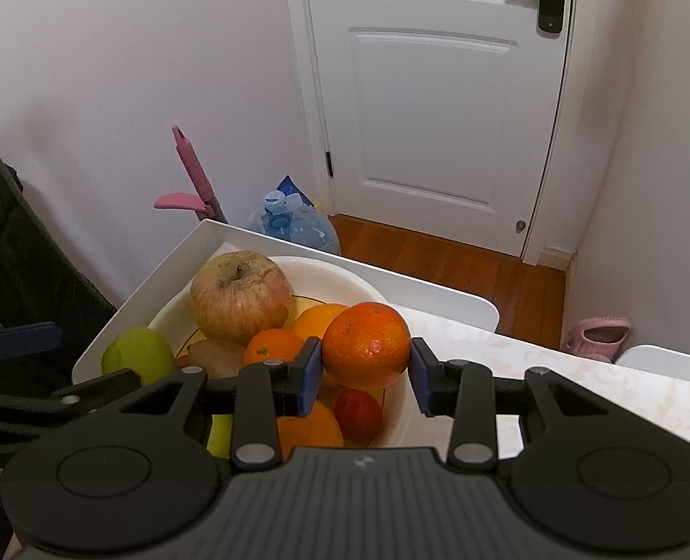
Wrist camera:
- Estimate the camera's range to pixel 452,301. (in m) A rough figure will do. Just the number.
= 0.26
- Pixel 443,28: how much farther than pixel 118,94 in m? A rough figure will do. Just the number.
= 0.22
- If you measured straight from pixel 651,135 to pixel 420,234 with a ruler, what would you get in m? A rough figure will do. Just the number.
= 0.97
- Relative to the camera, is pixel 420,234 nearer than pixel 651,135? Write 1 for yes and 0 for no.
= 0
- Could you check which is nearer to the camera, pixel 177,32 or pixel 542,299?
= pixel 177,32
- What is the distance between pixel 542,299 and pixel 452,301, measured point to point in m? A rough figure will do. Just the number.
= 1.10
